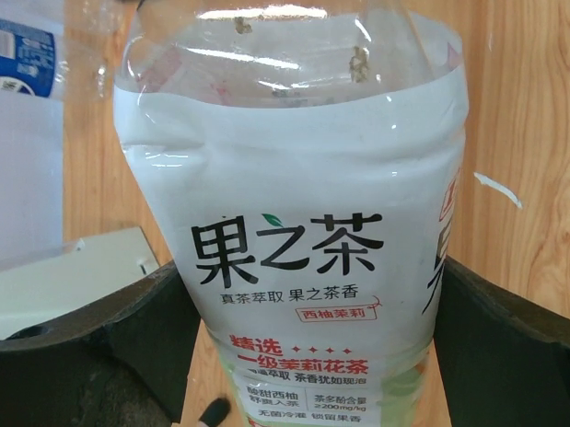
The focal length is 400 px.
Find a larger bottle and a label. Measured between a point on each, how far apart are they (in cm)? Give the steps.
Larger bottle: pixel (291, 86), depth: about 7.9 cm
Label: pixel (9, 63), depth: about 40.6 cm
Offset across the image: about 34.0 cm
Depth offset = 40.6 - 7.9 = 32.7 cm
Total distance = sqrt(offset across the image^2 + depth offset^2) = sqrt(34.0^2 + 32.7^2) = 47.2 cm
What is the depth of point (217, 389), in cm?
38.3
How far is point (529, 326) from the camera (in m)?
0.081
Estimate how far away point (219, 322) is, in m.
0.112
